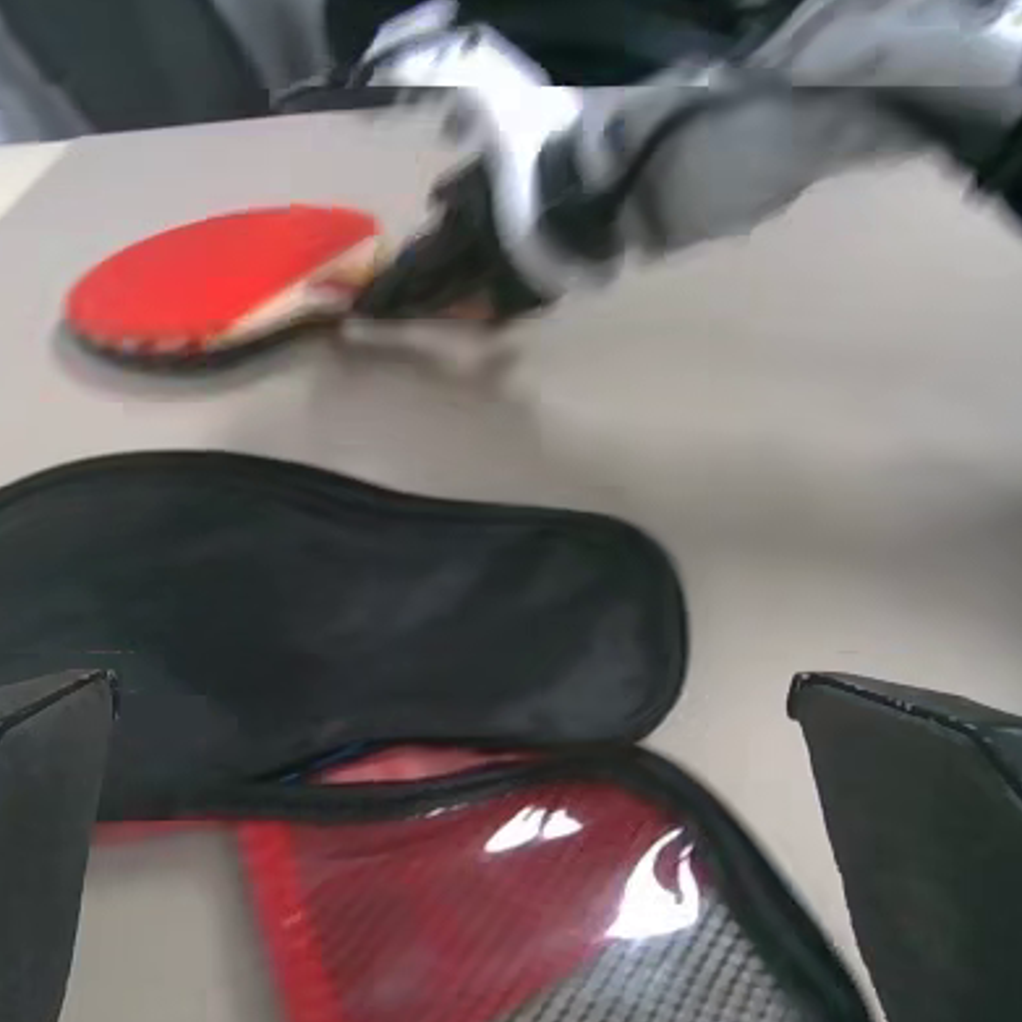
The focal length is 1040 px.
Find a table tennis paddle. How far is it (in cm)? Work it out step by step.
Location: (207, 291)
Endpoints: (76, 335), (378, 234)
Span in pixels = sqrt((378 - 76)^2 + (335 - 234)^2) = 318 px
True span ≈ 17.5 cm
Distance from the camera = focal length * true span / span in pixels = 1040 * 17.5 / 318 = 57.2 cm
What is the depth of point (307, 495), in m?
0.410
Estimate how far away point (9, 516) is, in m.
0.434
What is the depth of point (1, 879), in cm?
7.4
